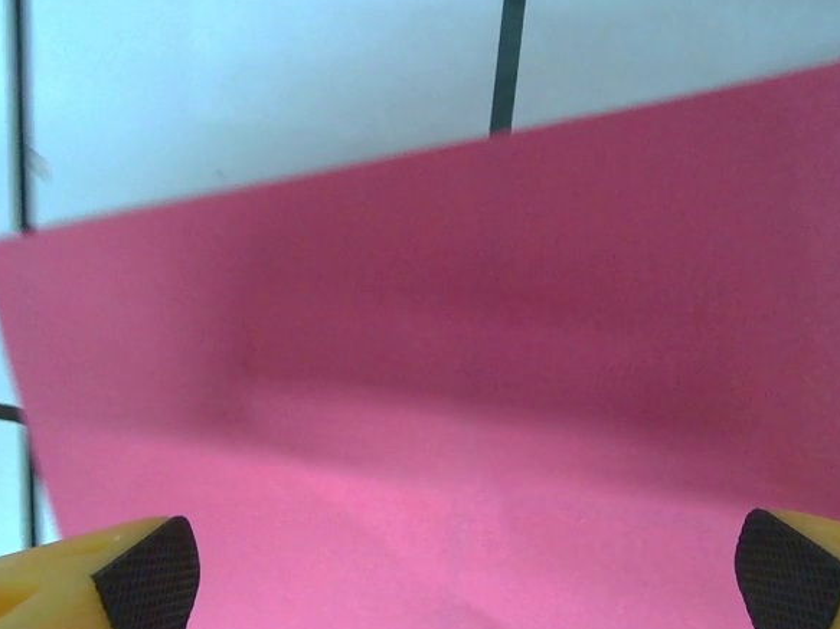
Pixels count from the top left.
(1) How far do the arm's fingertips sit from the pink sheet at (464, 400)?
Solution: 2.9cm
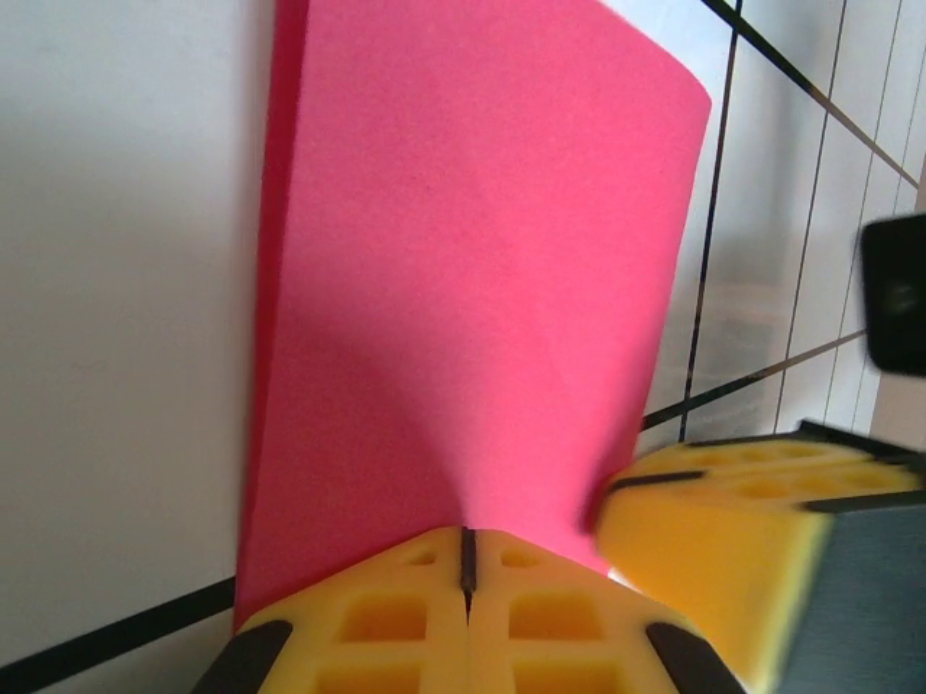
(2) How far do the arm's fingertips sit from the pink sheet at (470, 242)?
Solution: 5.1cm
